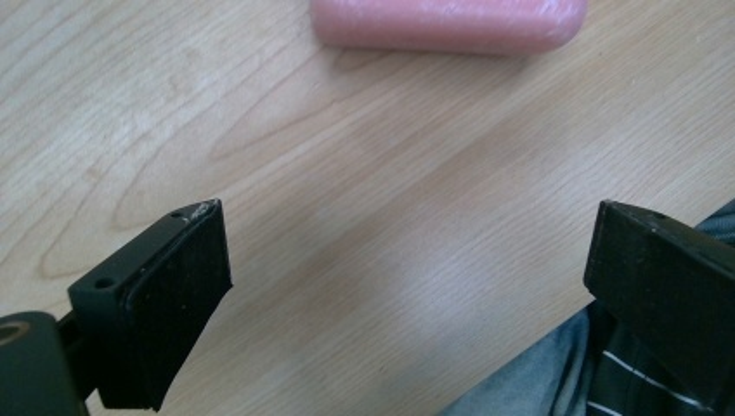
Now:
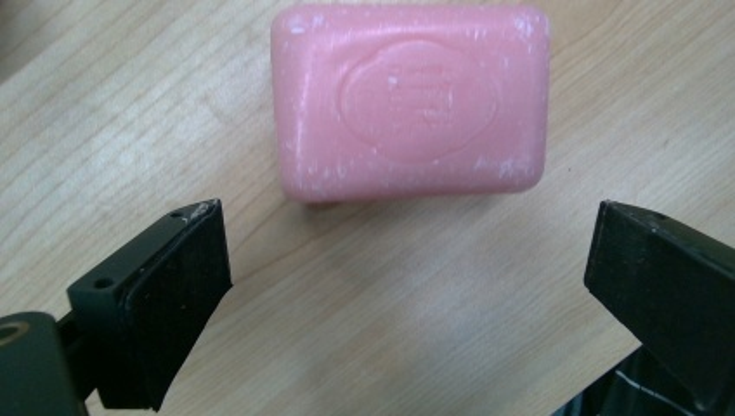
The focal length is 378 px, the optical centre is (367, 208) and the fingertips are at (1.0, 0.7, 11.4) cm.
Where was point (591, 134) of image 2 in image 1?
[624, 18]
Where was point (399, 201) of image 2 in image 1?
[438, 62]
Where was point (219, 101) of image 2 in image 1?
out of view
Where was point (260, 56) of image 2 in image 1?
out of view
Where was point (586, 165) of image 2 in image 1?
[617, 51]
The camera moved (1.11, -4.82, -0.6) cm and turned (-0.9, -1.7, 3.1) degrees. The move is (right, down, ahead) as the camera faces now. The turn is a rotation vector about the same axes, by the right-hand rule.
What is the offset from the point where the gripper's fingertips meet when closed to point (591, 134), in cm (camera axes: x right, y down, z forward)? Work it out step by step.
Same point in image 1: (624, 18)
Lens distortion: small
Corrected for the turn = (624, 18) rotated by (0.9, 1.7, -3.1) degrees = (632, -8)
Parallax in y = -8 − 134 = -142 px
Pixels from centre = -8 − 208 = -216 px
Depth = (focal length × move down − pixels from centre × move ahead) ÷ parallax = (378 × (-4.82) − (-216) × (-0.6)) ÷ (-142) = (-1821.96 − 129.6) ÷ (-142) = -1951.56 ÷ (-142) = 13.7 cm
Right of the camera = (x − centre x) × depth ÷ focal length = (591 − 367) × 13.7 ÷ 378 = 8.1 cm
Down from the camera = (y − centre y) × depth ÷ focal length = (134 − 208) × 13.7 ÷ 378 = -2.7 cm
Offset = (right, down, depth) − fingertips = (8.1, -2.7, 13.7) − (1.0, 0.7, 11.4) = (7.1, -3.4, 2.3) cm
Between the fingers? no
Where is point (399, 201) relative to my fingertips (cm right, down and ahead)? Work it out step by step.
Same point in image 1: (438, 62)
Lens distortion: small
Corrected for the turn = (438, 62) rotated by (0.9, 1.7, -3.1) degrees = (442, 50)
Parallax in y = 50 − 201 = -151 px
Pixels from centre = 50 − 208 = -158 px
Depth = (focal length × move down − pixels from centre × move ahead) ÷ parallax = (378 × (-4.82) − (-158) × (-0.6)) ÷ (-151) = (-1821.96 − 94.8) ÷ (-151) = -1916.76 ÷ (-151) = 12.7 cm
Right of the camera = (x − centre x) × depth ÷ focal length = (399 − 367) × 12.7 ÷ 378 = 1.1 cm
Down from the camera = (y − centre y) × depth ÷ focal length = (201 − 208) × 12.7 ÷ 378 = -0.2 cm
Offset = (right, down, depth) − fingertips = (1.1, -0.2, 12.7) − (1.0, 0.7, 11.4) = (0.1, -0.9, 1.3) cm
Between the fingers? maybe
